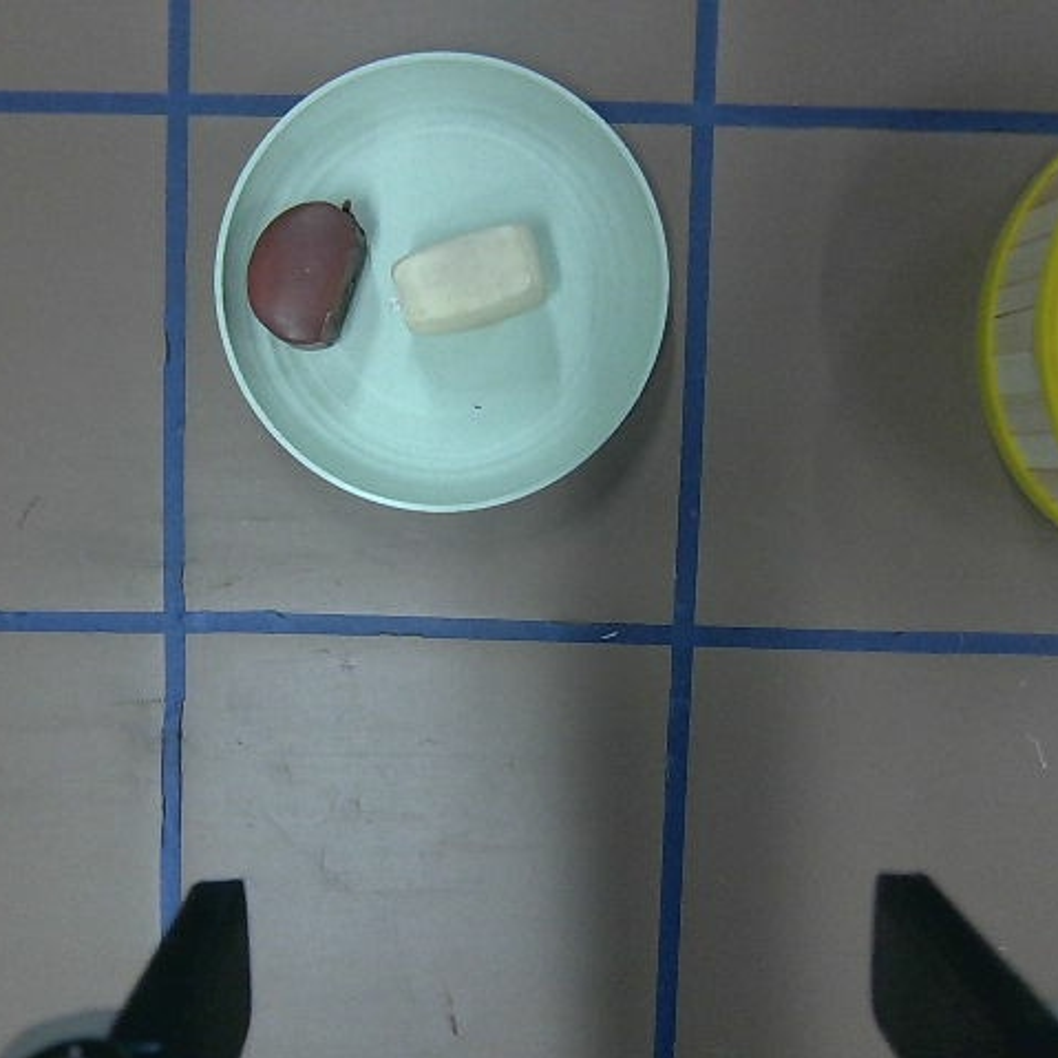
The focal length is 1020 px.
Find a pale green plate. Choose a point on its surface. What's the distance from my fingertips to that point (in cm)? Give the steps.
Where the fingertips would meet: pixel (553, 900), depth ~ 16.0 cm
Pale green plate: pixel (440, 144), depth ~ 46.7 cm
Ahead = object depth - fingertip depth = 46.7 - 16.0 = 30.7 cm
Right of the fingertips ~ -2.9 cm
Down from the fingertips ~ -23.4 cm
Total distance = sqrt(ahead**2 + right**2 + down**2) = sqrt(30.7**2 + (-2.9)**2 + (-23.4)**2) = 38.7 cm
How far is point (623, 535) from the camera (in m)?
0.481
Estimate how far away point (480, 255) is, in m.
0.440
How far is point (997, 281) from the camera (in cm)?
46.0
